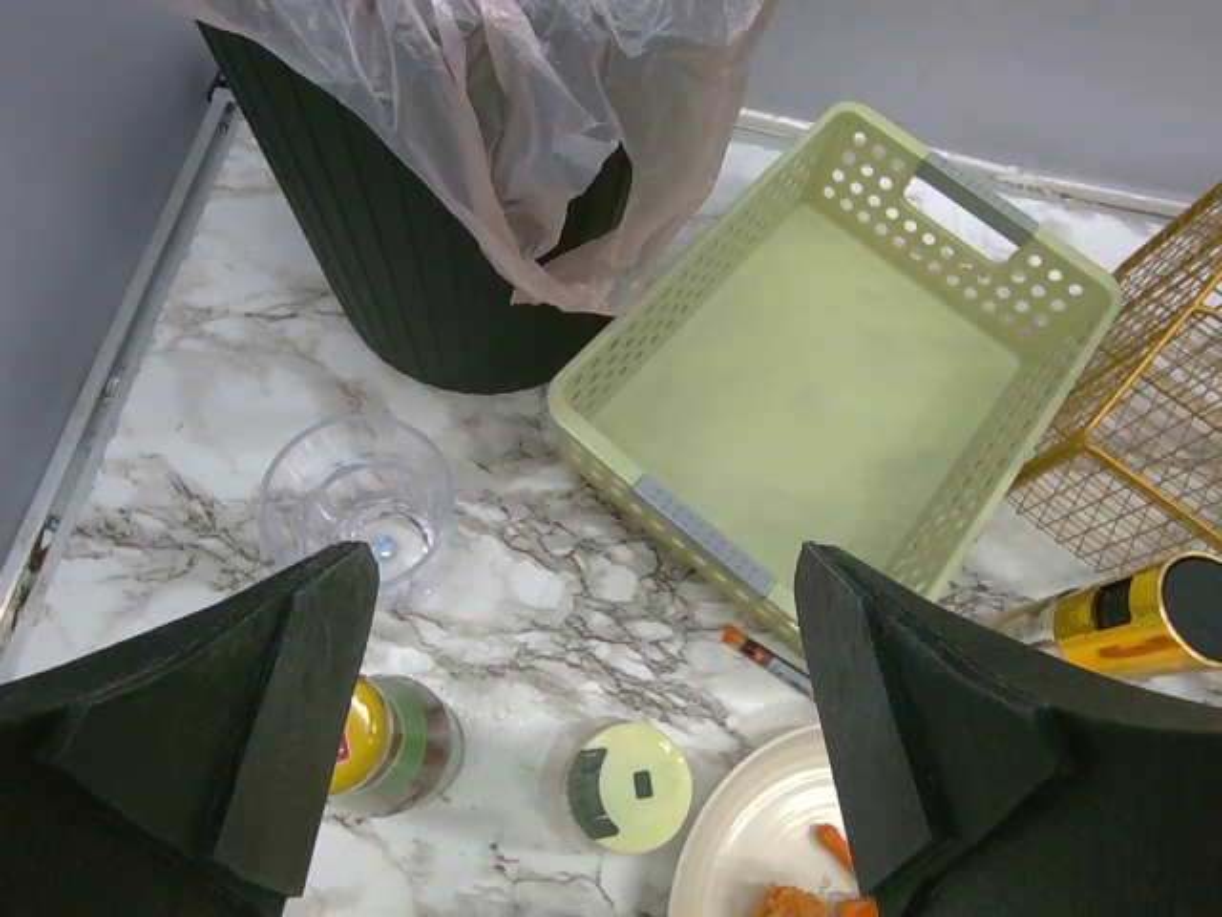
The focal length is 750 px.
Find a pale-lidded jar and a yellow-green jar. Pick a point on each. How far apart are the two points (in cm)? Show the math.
Pale-lidded jar: pixel (631, 786), depth: about 28.2 cm
Yellow-green jar: pixel (392, 740), depth: about 22.4 cm
Difference across the image: about 8.2 cm
Depth difference = 28.2 - 22.4 = 5.8 cm
Distance = sqrt(difference across the image^2 + depth difference^2) = sqrt(8.2^2 + 5.8^2) = 10.0 cm
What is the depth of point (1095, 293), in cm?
44.3
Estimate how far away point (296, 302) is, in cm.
46.0
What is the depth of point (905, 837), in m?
0.09
